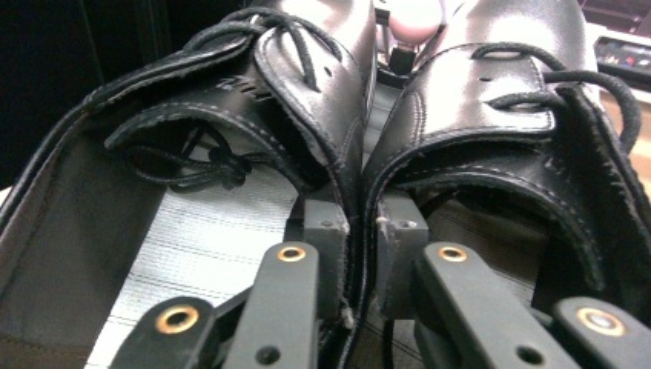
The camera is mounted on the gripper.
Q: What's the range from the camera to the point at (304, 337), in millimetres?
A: The point at (304, 337) sits about 52 millimetres away.
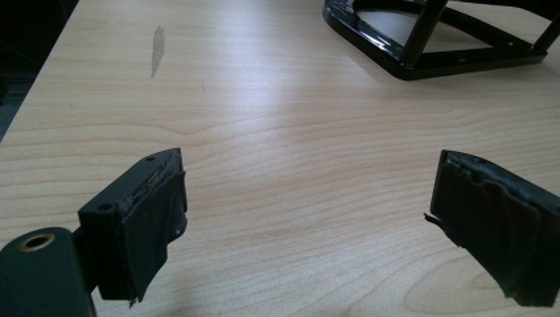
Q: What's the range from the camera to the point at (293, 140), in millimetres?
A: The point at (293, 140) sits about 180 millimetres away.
